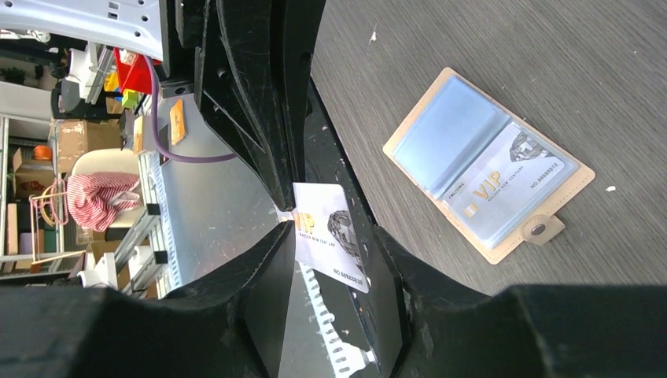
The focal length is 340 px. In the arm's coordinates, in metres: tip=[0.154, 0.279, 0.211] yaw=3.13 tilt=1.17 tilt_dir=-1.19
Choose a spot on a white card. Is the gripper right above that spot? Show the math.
White card: pixel (327, 247)
Spot straight below the gripper: (347, 229)
Error right in the image ≈ -0.020 m
Error up in the image ≈ -0.009 m
Image right, in the arm's axes = (cos(yaw), sin(yaw)) = (cos(3.13), sin(3.13)) = (-1.000, 0.012)
Image up, in the arm's axes = (-sin(yaw), cos(yaw)) = (-0.012, -1.000)
Move = error right × image right + error up × image up = -0.020 × (-1.000, 0.012) + (-0.009) × (-0.012, -1.000) = (0.020, 0.009) m
Target = tip + move = (0.154, 0.279) + (0.020, 0.009) = (0.174, 0.288) m
Distance to move = √(0.020² + 0.009²) = 0.022 m
Lined up (within 0.02 m)? 0.022 ≥ 0.02, so no
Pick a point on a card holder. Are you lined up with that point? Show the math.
Card holder: pixel (494, 173)
Spot straight below the gripper: (347, 229)
Error right in the image ≈ 0.015 m
Error up in the image ≈ 0.049 m
Image right, in the arm's axes = (cos(yaw), sin(yaw)) = (cos(3.13), sin(3.13)) = (-1.000, 0.012)
Image up, in the arm's axes = (-sin(yaw), cos(yaw)) = (-0.012, -1.000)
Move = error right × image right + error up × image up = 0.015 × (-1.000, 0.012) + 0.049 × (-0.012, -1.000) = (-0.016, -0.049) m
Target = tip + move = (0.154, 0.279) + (-0.016, -0.049) = (0.138, 0.230) m
Distance to move = √((-0.016)² + (-0.049)²) = 0.052 m
Lined up (within 0.02 m)? 0.052 ≥ 0.02, so no
